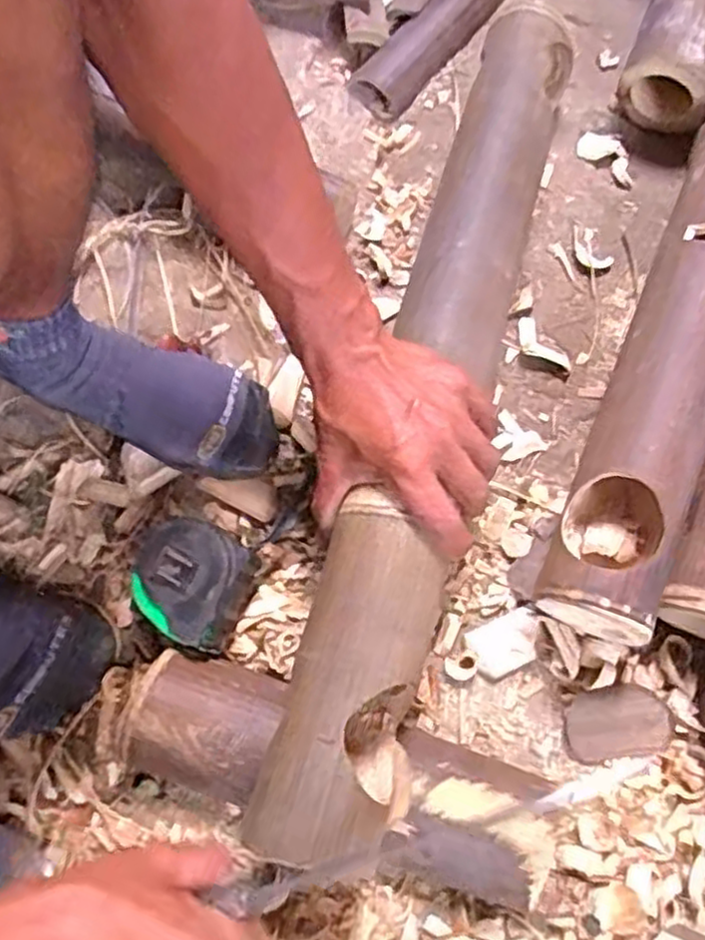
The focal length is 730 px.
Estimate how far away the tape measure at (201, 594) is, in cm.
51.0
